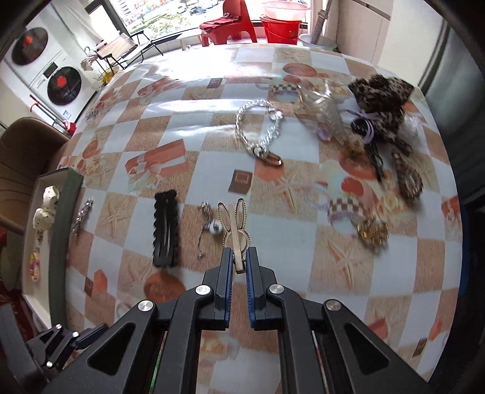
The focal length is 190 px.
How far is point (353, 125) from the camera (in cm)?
17.7
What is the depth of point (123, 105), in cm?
27.6
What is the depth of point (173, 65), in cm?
28.1
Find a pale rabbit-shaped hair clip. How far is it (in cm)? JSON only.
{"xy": [233, 218], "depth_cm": 13.6}
